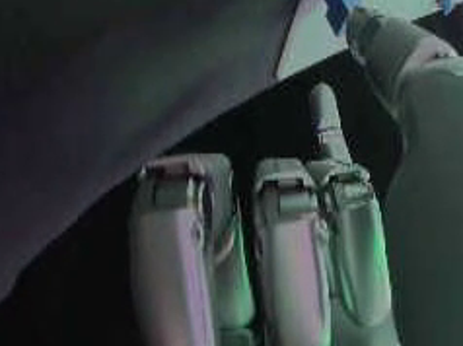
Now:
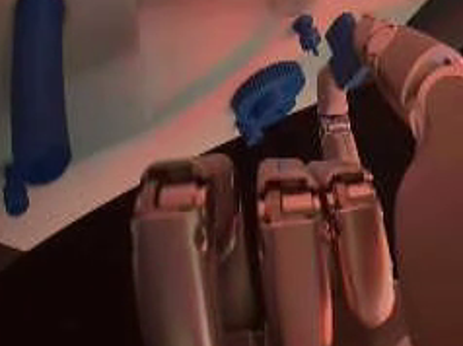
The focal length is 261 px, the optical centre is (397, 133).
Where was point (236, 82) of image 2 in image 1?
out of view
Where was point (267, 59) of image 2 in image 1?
out of view
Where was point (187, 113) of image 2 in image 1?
out of view
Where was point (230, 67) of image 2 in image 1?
out of view
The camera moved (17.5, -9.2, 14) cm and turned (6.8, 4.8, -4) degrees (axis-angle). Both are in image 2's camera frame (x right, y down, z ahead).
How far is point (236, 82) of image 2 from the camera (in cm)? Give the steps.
Match in image 1: out of view, so can't triangulate
Depth by eye ≈ 15.5 cm
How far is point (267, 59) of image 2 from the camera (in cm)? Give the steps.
Match in image 1: out of view, so can't triangulate
Depth by eye ≈ 16.0 cm
